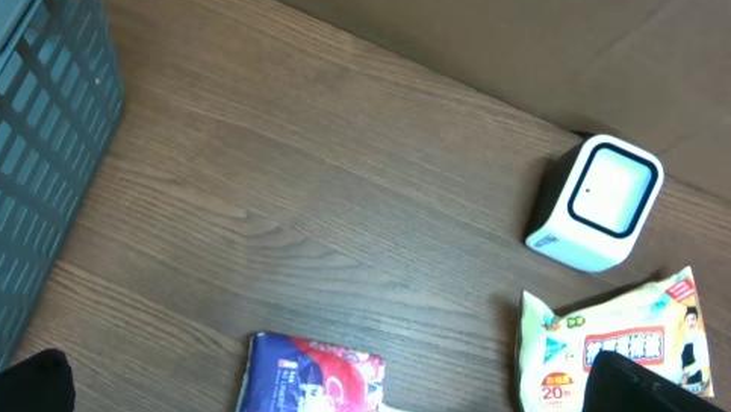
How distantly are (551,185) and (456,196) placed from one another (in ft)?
0.35

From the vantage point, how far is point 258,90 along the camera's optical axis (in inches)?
21.83

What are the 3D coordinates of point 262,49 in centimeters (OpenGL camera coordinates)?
(-12.2, 18.5, -57.0)

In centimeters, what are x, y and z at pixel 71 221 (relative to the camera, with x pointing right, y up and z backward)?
(-28.5, -1.5, -45.2)

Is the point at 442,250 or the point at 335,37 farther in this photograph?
the point at 335,37

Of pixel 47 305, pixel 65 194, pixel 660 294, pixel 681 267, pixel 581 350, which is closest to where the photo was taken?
pixel 65 194

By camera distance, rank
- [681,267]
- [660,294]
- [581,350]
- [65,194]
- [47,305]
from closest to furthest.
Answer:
[65,194] < [47,305] < [581,350] < [660,294] < [681,267]

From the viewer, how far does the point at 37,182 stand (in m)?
0.35

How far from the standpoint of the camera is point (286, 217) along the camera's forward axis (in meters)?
0.52

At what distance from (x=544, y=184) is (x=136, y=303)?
18.36 inches

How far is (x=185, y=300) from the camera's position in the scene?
477 millimetres

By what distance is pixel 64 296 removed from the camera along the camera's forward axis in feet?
1.49

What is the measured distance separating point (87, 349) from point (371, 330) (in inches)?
10.95

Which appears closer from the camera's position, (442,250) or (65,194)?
(65,194)

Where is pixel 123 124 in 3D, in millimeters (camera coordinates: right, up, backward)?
(-263, 88, -512)

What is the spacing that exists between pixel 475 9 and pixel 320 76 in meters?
0.18

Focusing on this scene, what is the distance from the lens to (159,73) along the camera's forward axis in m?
0.54

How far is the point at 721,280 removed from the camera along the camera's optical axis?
609mm

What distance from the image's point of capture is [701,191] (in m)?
0.64

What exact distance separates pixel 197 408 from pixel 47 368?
1.391 feet

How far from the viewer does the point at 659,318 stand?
54.2cm

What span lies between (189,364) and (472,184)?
0.36 m
